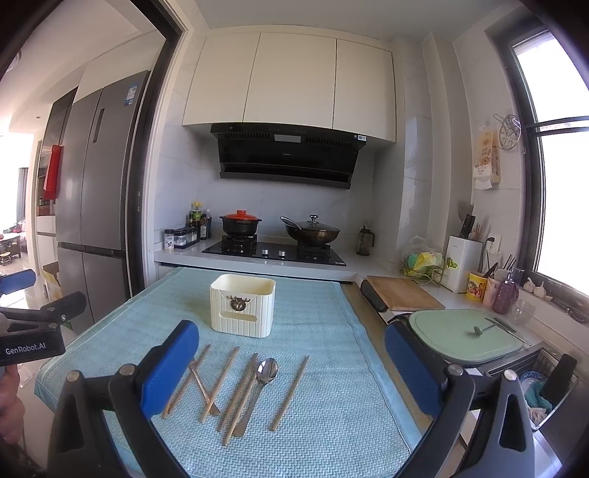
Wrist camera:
point <294, 134> distance from viewpoint - 44.5 inches
which farther point <258, 179> vs point <235, 75> - point <258, 179>
depth of point <222, 313> - 21.5 inches
point <309, 121> distance to camera - 42.3 inches
